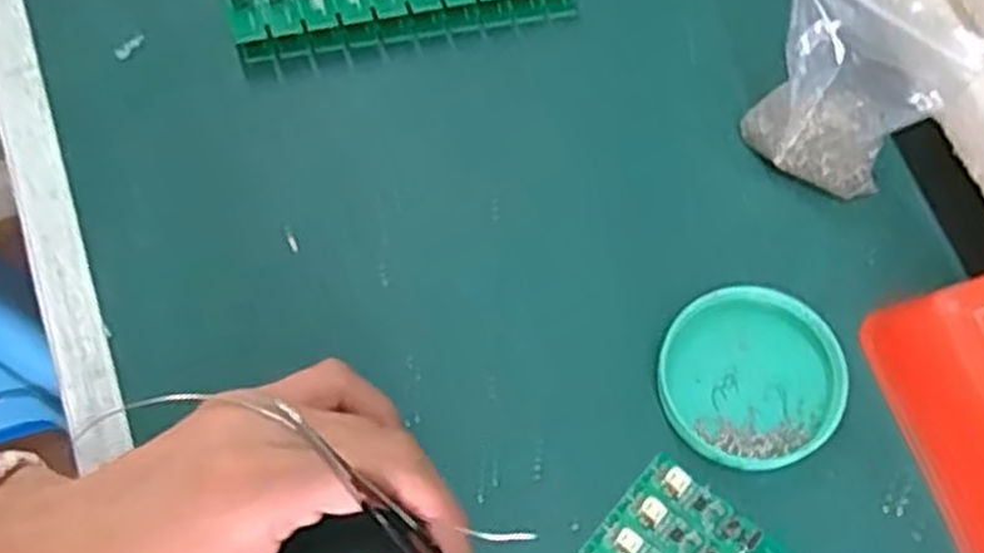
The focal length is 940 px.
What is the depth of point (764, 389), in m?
0.339
